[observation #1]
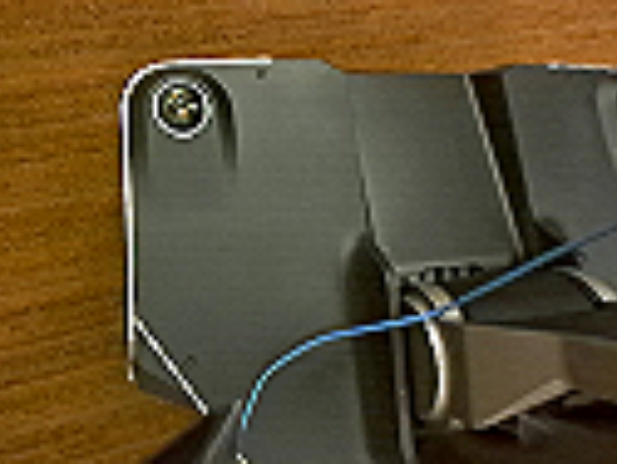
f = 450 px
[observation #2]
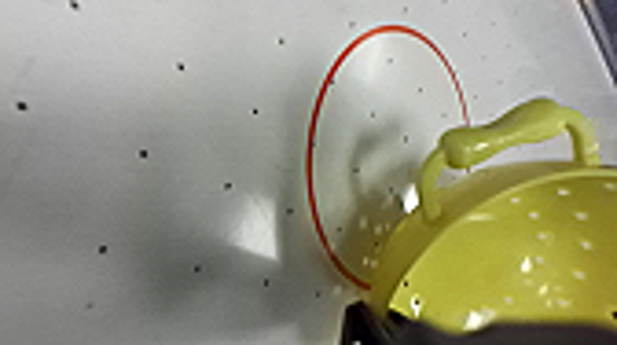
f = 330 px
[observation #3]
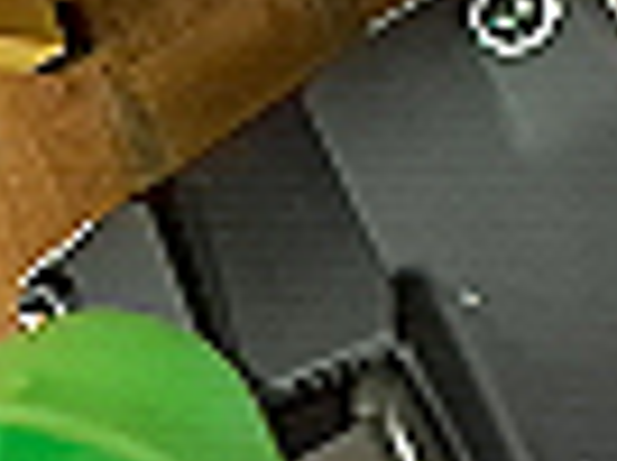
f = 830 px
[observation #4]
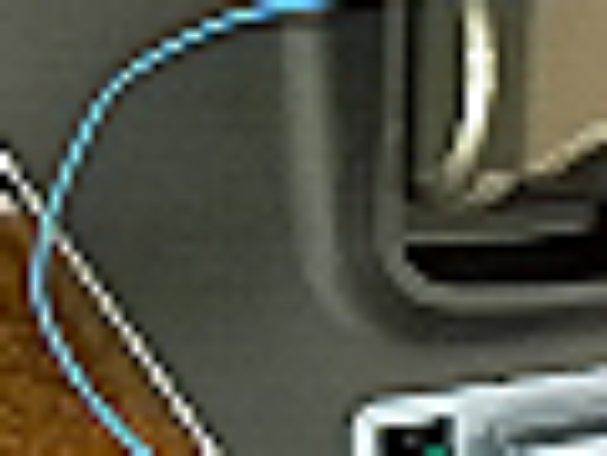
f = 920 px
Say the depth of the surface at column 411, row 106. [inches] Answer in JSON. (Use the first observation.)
{"estimate_in": 20.8}

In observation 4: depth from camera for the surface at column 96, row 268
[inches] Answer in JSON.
{"estimate_in": 15.8}

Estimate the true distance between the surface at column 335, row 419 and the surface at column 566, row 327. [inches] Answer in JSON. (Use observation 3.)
{"estimate_in": 6.6}

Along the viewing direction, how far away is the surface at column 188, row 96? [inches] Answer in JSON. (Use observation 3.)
{"estimate_in": 42.3}

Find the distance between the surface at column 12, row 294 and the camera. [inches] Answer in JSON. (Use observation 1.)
{"estimate_in": 23.7}

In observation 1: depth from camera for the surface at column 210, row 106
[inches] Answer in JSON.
{"estimate_in": 17.2}

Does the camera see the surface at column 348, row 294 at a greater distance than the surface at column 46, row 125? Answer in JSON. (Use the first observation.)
{"estimate": false}

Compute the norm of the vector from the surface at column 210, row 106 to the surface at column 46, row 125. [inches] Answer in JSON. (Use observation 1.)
{"estimate_in": 14.6}

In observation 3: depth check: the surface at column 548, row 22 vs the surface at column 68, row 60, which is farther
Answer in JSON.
{"estimate": "surface at column 68, row 60"}

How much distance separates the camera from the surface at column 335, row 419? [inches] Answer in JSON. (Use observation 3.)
{"estimate_in": 23.2}

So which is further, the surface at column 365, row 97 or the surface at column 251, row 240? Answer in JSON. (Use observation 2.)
{"estimate": "surface at column 365, row 97"}

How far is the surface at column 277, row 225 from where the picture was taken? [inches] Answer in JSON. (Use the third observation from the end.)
{"estimate_in": 4.6}

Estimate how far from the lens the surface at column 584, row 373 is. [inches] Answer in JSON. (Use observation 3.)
{"estimate_in": 23.8}

